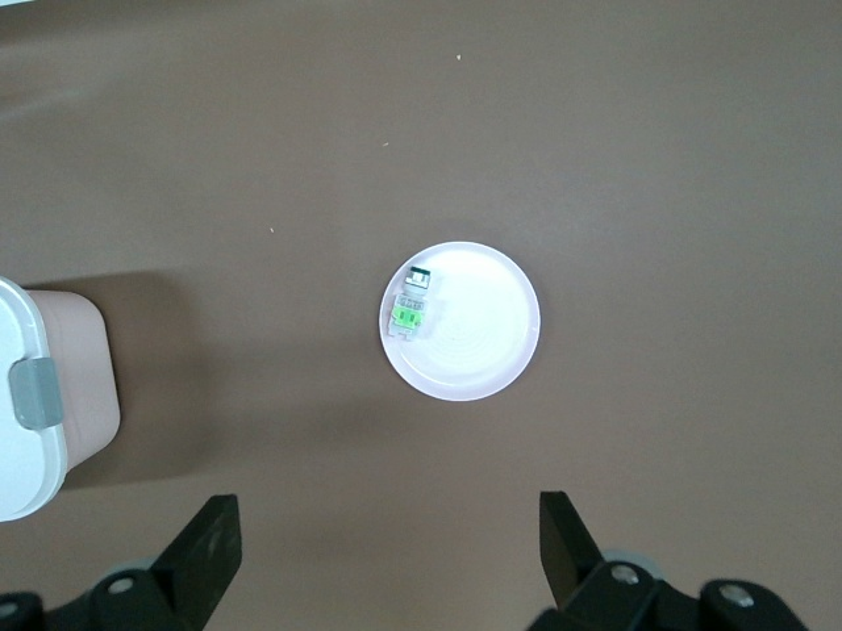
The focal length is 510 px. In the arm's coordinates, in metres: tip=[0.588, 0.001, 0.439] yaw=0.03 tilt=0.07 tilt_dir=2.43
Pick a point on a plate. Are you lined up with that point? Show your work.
Plate: at (475, 341)
Where the gripper would land: (431, 342)
Error right in the picture ≈ 0.052 m
Error up in the picture ≈ 0.001 m
Picture right, in the arm's axes = (cos(yaw), sin(yaw)) = (cos(0.03), sin(0.03)) = (1.000, 0.030)
Picture up, in the arm's axes = (-sin(yaw), cos(yaw)) = (-0.030, 1.000)
Move = error right × picture right + error up × picture up = 0.052 × (1.000, 0.030) + 0.001 × (-0.030, 1.000) = (0.052, 0.003) m
Target = tip + move = (0.588, 0.001) + (0.052, 0.003) = (0.640, 0.004) m
Length of the move = √(0.052² + 0.003²) = 0.052 m
Lined up (within 0.02 m)? 0.052 ≥ 0.02, so no
